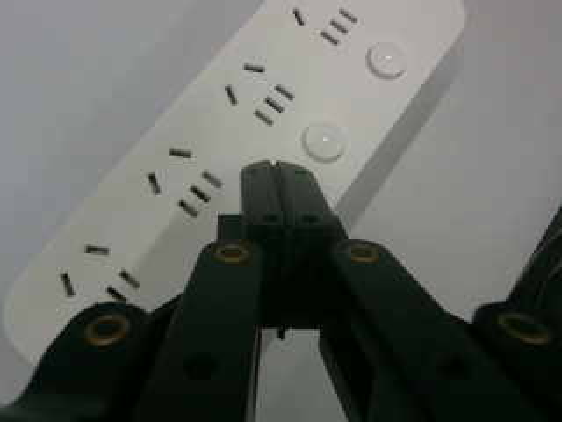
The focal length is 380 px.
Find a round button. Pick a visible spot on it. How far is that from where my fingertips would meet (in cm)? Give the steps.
Where the fingertips would meet: at (262, 194), depth ≈ 10.8 cm
Round button: at (387, 57), depth ≈ 14.4 cm
Forward = object depth − fingertip depth = 14.4 − 10.8 = 3.6 cm
Right of the fingertips ≈ 4.9 cm
Down from the fingertips ≈ -5.4 cm
Distance = √(forward² + right² + down²) = √(3.6² + 4.9² + (-5.4)²) = 8.1 cm
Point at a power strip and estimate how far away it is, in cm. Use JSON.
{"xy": [301, 94], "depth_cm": 14.0}
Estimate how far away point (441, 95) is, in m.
0.18
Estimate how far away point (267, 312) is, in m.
0.09
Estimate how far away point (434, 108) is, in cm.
17.8
